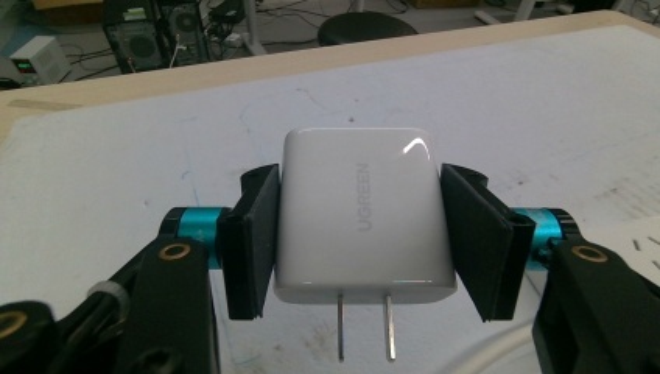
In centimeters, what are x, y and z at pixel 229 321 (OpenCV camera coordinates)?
(-5.4, 7.3, 18.2)

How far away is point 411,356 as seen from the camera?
0.175 m

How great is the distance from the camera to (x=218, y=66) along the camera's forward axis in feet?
1.279

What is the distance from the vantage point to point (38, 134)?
0.276 meters

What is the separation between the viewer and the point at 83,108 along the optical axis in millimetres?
303

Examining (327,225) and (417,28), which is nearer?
(327,225)

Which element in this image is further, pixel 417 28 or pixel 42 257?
pixel 417 28

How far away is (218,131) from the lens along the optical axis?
11.43 inches

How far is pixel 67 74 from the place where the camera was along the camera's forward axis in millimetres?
1608

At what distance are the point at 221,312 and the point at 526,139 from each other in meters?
0.292

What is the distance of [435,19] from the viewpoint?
2.305 meters

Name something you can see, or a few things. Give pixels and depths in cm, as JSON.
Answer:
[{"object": "white UGREEN charger", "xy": [361, 218], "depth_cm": 8.0}]

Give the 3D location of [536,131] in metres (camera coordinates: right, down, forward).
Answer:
(0.194, -0.052, 0.316)

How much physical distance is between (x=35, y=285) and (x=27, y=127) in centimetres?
16.5

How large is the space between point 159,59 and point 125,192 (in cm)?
131.0

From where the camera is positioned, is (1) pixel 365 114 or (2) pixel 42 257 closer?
(2) pixel 42 257

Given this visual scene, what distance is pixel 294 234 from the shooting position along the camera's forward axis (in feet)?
0.257

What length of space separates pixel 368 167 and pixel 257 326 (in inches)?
5.21
